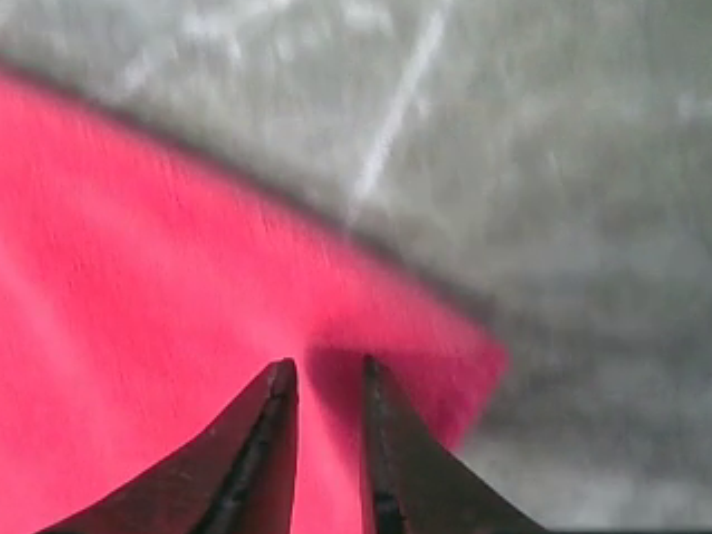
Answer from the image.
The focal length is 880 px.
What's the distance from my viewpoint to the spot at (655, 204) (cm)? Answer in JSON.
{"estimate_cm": 15.2}
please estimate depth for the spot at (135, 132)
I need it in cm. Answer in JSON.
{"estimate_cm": 16.7}
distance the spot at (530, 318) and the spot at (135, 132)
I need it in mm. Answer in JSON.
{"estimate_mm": 82}
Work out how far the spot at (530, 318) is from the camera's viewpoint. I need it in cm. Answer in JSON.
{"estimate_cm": 16.2}
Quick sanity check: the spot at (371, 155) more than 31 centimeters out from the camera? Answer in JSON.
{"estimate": false}
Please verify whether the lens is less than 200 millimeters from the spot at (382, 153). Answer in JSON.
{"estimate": true}
